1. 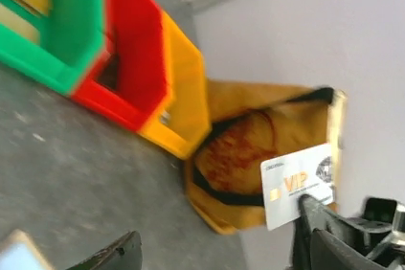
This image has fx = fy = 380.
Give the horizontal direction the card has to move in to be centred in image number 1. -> left
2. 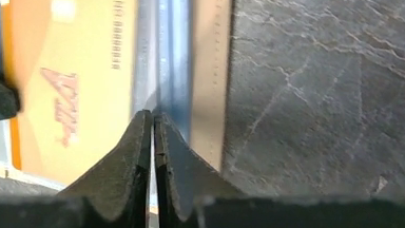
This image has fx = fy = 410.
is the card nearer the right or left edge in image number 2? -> left
